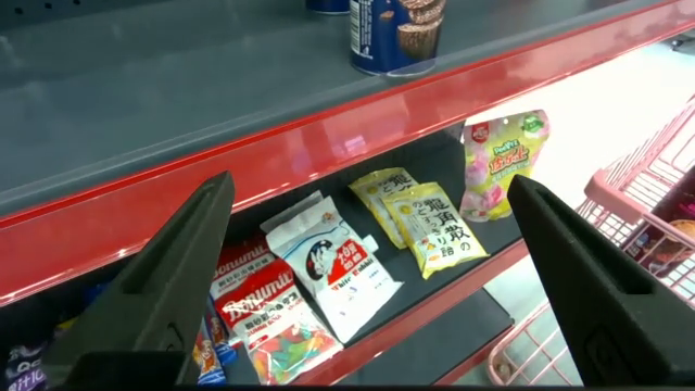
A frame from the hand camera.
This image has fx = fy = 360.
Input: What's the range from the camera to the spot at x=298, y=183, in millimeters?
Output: about 230 mm
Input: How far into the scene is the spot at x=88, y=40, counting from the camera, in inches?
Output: about 12.7 in
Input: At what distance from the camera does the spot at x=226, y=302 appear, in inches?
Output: about 20.9 in
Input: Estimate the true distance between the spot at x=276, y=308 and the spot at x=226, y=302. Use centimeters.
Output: about 7.6 cm
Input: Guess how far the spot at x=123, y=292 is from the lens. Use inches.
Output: about 3.2 in
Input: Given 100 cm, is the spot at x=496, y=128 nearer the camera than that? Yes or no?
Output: yes
